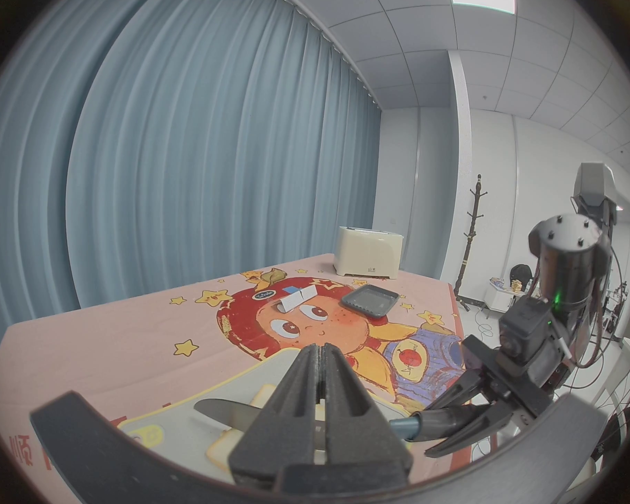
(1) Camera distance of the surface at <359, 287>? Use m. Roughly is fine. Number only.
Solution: 0.48
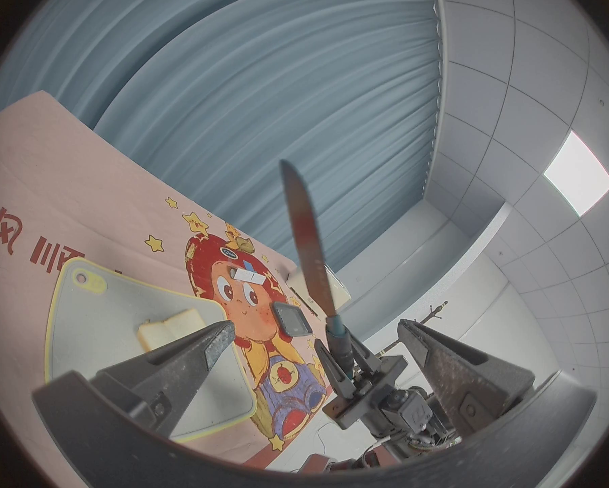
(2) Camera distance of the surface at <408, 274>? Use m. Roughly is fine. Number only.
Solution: 2.51
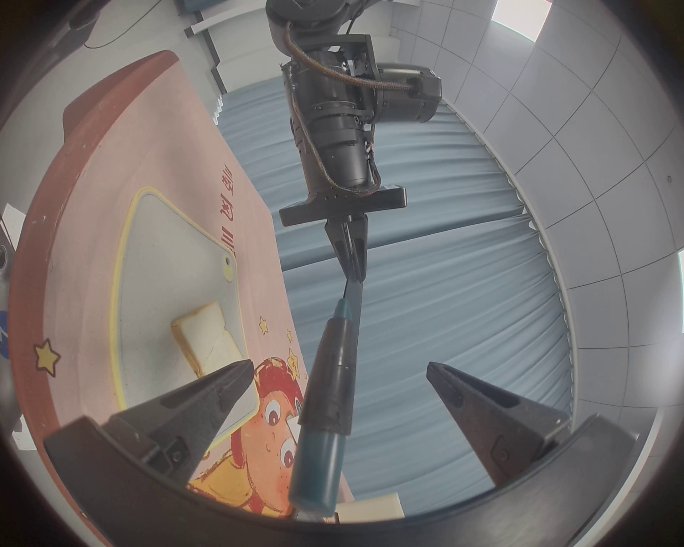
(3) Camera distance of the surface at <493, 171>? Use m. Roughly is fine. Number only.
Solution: 1.35
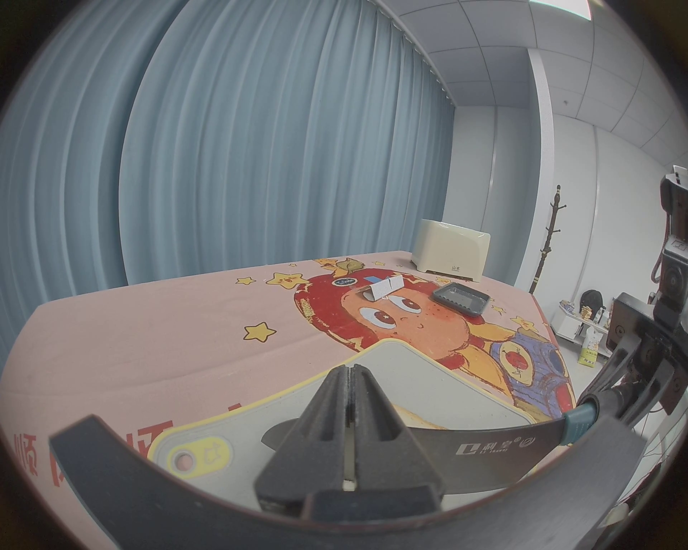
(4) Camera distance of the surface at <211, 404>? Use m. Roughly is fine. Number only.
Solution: 0.10
